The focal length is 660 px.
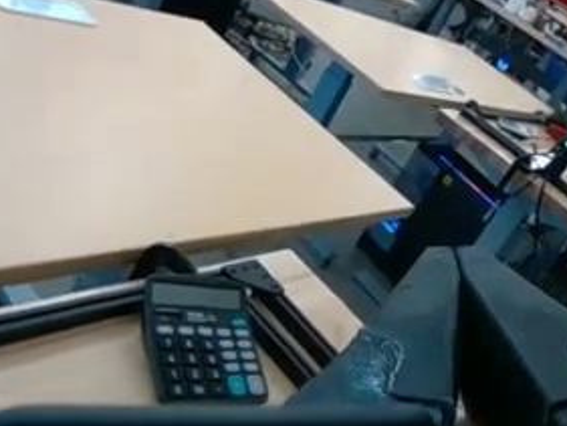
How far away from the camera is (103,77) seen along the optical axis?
1.172 metres

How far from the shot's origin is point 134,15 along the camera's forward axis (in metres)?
1.512

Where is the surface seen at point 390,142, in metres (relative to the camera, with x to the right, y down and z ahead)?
(0.573, -0.377, 3.440)

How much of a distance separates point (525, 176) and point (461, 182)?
1.060 ft

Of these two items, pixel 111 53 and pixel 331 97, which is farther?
pixel 331 97

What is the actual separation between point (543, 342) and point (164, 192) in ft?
2.982

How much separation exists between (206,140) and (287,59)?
7.983ft

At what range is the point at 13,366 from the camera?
0.631 meters

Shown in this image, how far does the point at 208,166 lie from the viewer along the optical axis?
108.2 centimetres

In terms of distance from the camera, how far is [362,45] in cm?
241.9

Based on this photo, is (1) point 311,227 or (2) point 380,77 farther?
(2) point 380,77

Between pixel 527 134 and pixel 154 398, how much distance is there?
2091mm

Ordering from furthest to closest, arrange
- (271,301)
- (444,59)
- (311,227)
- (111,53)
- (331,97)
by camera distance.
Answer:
(444,59)
(331,97)
(111,53)
(311,227)
(271,301)

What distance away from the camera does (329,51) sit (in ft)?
7.152

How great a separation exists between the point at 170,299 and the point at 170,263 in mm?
68

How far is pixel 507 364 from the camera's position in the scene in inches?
2.77

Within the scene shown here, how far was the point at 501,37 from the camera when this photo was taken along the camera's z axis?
15.603 feet

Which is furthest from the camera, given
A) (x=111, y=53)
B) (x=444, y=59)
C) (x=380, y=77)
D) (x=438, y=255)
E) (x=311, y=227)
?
(x=444, y=59)

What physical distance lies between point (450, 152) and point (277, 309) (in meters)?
1.803

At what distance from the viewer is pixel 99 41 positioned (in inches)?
50.67

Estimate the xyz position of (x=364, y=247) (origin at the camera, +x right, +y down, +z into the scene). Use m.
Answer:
(0.337, 0.140, 2.692)

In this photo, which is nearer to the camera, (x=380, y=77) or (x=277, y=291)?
(x=277, y=291)

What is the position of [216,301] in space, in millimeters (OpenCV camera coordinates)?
(-71, 99, 771)
